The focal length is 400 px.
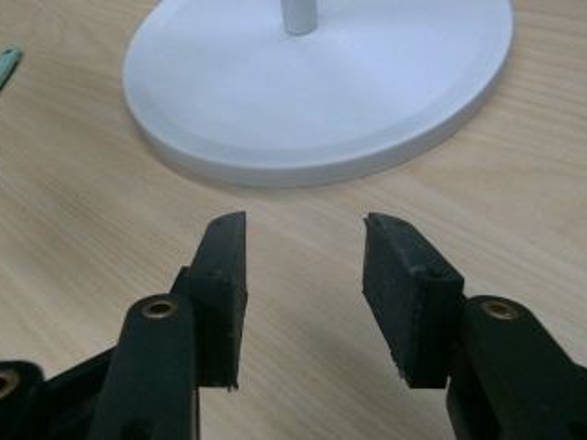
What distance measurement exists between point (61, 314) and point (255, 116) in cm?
12.0

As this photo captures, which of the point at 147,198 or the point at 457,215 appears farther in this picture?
the point at 147,198

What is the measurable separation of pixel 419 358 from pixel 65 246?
0.162m

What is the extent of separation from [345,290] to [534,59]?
0.148m

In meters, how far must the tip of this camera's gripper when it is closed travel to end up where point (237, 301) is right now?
0.042

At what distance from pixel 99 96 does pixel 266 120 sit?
4.62 inches

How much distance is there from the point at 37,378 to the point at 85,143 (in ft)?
0.602

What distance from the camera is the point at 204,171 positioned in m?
0.180

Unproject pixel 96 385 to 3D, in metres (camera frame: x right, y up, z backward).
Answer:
(-0.033, -0.027, -0.064)

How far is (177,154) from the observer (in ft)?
0.602

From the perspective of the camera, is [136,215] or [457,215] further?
[136,215]

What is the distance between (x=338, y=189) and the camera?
170 millimetres

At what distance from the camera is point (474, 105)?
0.175 metres

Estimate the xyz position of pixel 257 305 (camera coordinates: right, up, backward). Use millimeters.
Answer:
(-13, -32, -147)

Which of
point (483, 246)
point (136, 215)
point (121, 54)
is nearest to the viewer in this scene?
point (483, 246)

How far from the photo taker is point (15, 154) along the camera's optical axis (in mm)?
214

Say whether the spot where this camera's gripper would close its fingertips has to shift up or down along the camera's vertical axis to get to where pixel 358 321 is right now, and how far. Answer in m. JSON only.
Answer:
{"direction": "down", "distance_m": 0.027}

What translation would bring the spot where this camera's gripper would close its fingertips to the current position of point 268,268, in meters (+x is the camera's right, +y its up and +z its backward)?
(-0.013, -0.010, -0.043)

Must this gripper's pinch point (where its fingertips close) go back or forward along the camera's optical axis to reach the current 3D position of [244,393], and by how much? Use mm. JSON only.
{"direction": "forward", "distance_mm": 19}

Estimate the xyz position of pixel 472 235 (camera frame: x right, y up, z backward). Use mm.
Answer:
(66, -6, -151)

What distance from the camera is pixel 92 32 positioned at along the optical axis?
27.7cm

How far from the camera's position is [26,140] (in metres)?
0.220

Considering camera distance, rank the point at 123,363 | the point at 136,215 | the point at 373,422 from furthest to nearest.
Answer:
the point at 136,215, the point at 373,422, the point at 123,363

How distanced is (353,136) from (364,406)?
104 mm

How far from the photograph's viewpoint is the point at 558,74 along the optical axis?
7.39 inches

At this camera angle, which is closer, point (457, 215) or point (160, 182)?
point (457, 215)

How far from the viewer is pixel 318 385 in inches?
5.11
